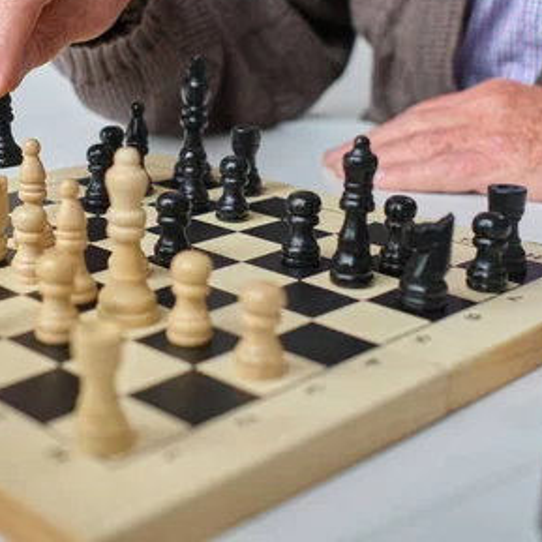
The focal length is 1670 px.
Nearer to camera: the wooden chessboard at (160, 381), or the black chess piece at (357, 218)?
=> wooden chessboard
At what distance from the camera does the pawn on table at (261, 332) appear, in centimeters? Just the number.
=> 65.0
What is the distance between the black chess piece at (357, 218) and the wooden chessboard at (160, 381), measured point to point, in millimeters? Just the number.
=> 171
